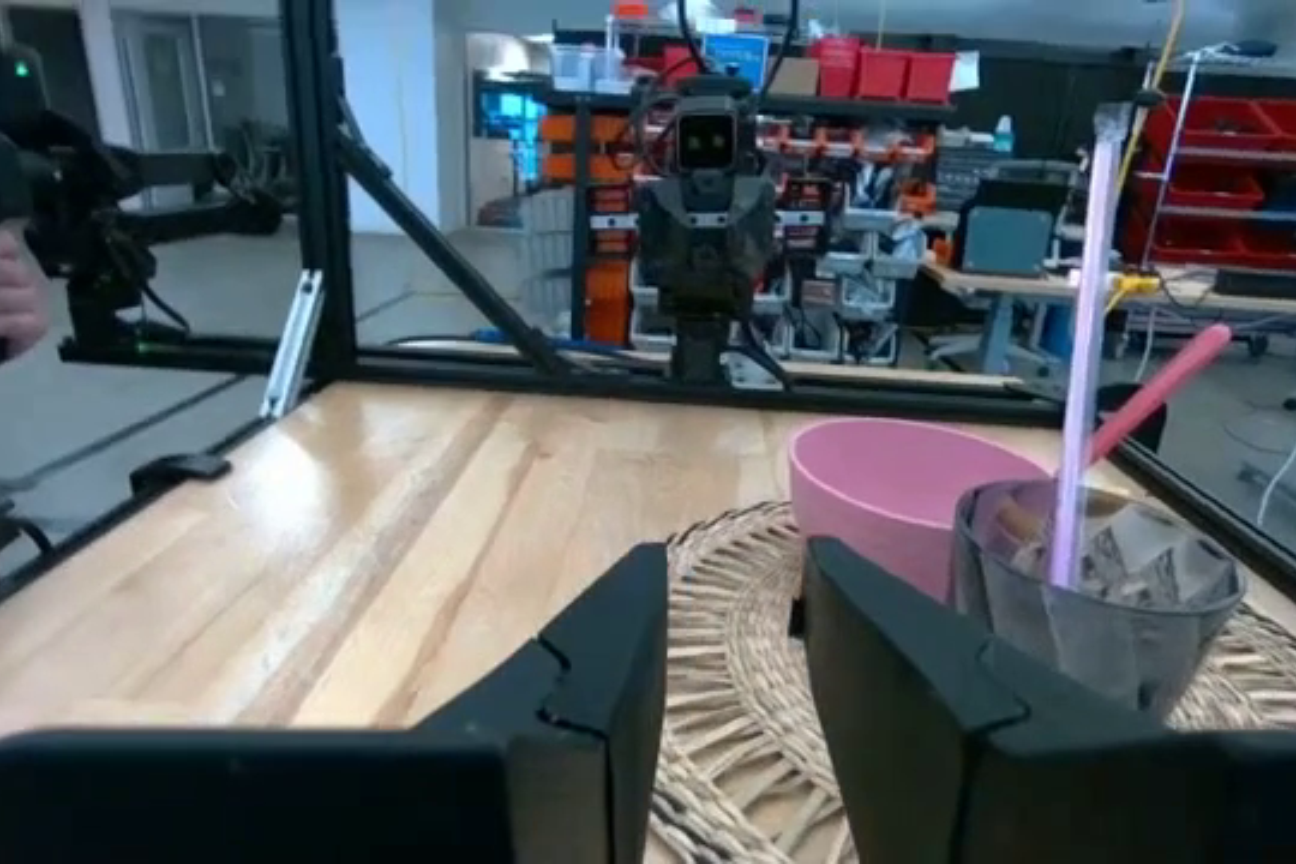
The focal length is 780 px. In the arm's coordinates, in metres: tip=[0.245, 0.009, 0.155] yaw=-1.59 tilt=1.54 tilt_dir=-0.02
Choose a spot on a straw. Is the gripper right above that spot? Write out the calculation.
Straw: pixel (1093, 289)
Where the gripper would land: below the picture
Error right in the picture ≈ 0.134 m
Error up in the picture ≈ 0.160 m
Picture right, in the arm's axes = (cos(yaw), sin(yaw)) = (cos(-1.59), sin(-1.59)) = (-0.019, -1.000)
Picture up, in the arm's axes = (-sin(yaw), cos(yaw)) = (1.000, -0.019)
Move = error right × picture right + error up × picture up = 0.134 × (-0.019, -1.000) + 0.160 × (1.000, -0.019) = (0.157, -0.137) m
New position = tip + move = (0.245, 0.009) + (0.157, -0.137) = (0.402, -0.128) m
Length of the move = √(0.157² + (-0.137)²) = 0.208 m
Lined up (within 0.02 m)? 0.208 ≥ 0.02, so no
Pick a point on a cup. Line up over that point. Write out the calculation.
Cup: pixel (1124, 627)
Where the gripper would land: below the picture
Error right in the picture ≈ 0.130 m
Error up in the picture ≈ 0.092 m
Picture right, in the arm's axes = (cos(yaw), sin(yaw)) = (cos(-1.59), sin(-1.59)) = (-0.019, -1.000)
Picture up, in the arm's axes = (-sin(yaw), cos(yaw)) = (1.000, -0.019)
Move = error right × picture right + error up × picture up = 0.130 × (-0.019, -1.000) + 0.092 × (1.000, -0.019) = (0.090, -0.132) m
New position = tip + move = (0.245, 0.009) + (0.090, -0.132) = (0.335, -0.123) m
Length of the move = √(0.090² + (-0.132)²) = 0.160 m
Lined up before the move (within 0.02 m)? 0.160 ≥ 0.02, so no
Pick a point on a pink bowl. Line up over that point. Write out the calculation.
Pink bowl: pixel (884, 471)
Where the gripper would land: below the picture
Error right in the picture ≈ 0.123 m
Error up in the picture ≈ 0.294 m
Picture right, in the arm's axes = (cos(yaw), sin(yaw)) = (cos(-1.59), sin(-1.59)) = (-0.019, -1.000)
Picture up, in the arm's axes = (-sin(yaw), cos(yaw)) = (1.000, -0.019)
Move = error right × picture right + error up × picture up = 0.123 × (-0.019, -1.000) + 0.294 × (1.000, -0.019) = (0.292, -0.129) m
New position = tip + move = (0.245, 0.009) + (0.292, -0.129) = (0.537, -0.120) m
Length of the move = √(0.292² + (-0.129)²) = 0.319 m
Lined up before the move (within 0.02 m)? 0.319 ≥ 0.02, so no
